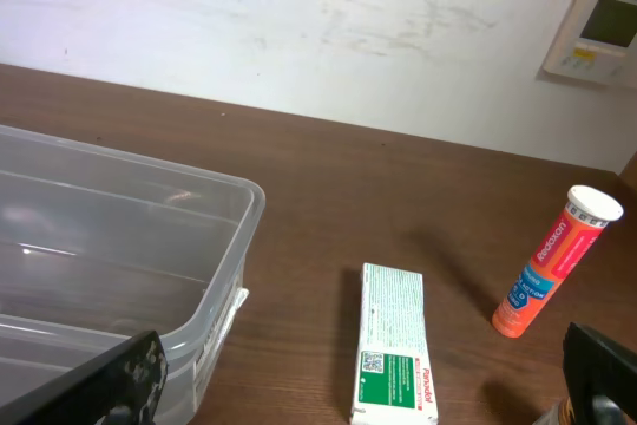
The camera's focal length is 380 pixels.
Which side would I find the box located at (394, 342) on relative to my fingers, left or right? right
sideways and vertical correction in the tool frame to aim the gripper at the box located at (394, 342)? Right by 3.0 cm, then down by 11.5 cm.
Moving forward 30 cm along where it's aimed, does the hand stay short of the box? No.
